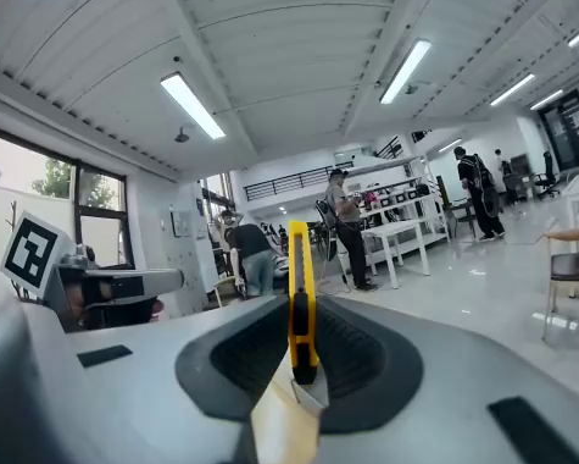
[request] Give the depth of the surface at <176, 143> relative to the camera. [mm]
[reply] 2783 millimetres
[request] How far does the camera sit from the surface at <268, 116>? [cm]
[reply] 269.1 centimetres
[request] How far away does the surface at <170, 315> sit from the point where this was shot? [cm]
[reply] 260.1 centimetres
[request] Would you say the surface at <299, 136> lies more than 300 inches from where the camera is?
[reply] No
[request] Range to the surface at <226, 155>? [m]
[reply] 3.804 metres
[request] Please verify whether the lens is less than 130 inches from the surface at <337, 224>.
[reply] Yes
